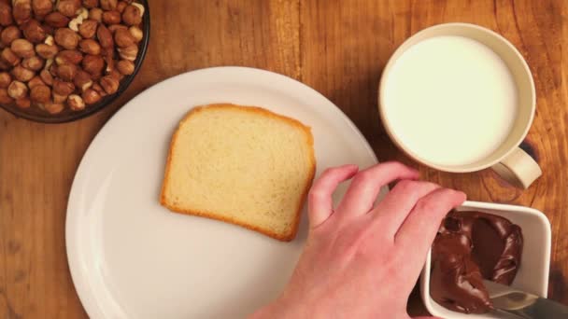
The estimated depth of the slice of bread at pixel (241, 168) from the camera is 56.6cm.
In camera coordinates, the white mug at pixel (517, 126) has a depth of 53.9cm.
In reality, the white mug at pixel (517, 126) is 9.2cm wide.
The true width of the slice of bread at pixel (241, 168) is 9.6cm.
